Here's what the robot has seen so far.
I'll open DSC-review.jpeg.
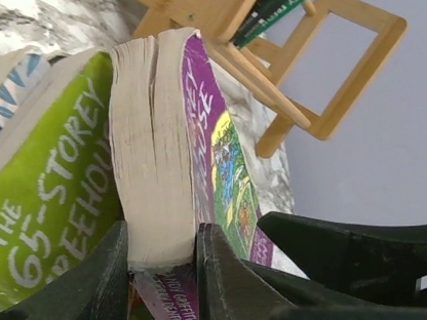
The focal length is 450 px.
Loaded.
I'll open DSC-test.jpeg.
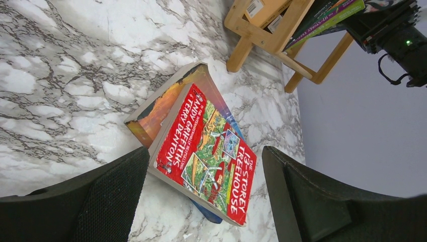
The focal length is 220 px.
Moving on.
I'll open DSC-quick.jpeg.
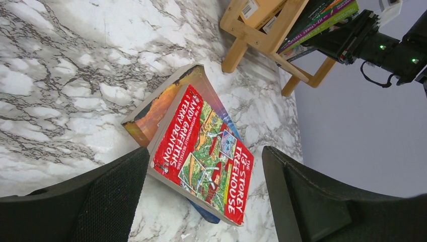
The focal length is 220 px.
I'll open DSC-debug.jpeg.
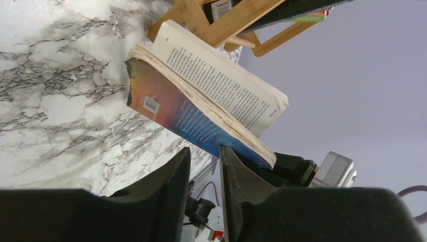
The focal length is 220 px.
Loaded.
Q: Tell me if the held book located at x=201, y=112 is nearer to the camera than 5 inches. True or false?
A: False
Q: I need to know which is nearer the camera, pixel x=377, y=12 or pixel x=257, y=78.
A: Pixel x=257, y=78
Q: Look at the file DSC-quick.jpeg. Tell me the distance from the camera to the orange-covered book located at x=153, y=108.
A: 10.6 inches
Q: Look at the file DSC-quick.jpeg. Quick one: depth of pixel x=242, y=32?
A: 16.8 inches
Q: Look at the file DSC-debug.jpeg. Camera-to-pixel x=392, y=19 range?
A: 25.6 inches
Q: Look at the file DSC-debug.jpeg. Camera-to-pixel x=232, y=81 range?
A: 12.4 inches
